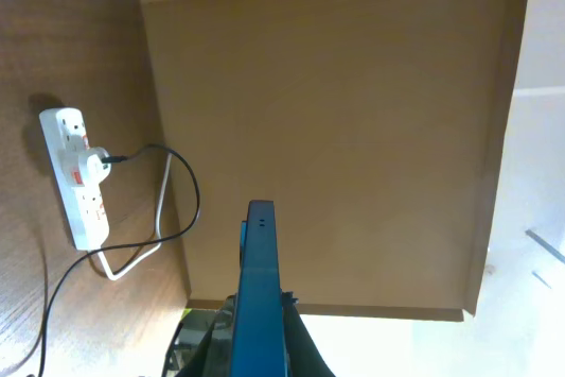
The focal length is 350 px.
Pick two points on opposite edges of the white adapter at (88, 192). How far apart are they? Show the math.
Real size ≈ 20.5 cm
Edge pixels: (66, 109), (102, 243)
Size in pixels = √((102 - 66)² + (243 - 109)²) = 139 px
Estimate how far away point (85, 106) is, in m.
0.548
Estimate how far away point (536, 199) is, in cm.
223.7
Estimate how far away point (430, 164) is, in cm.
79.0
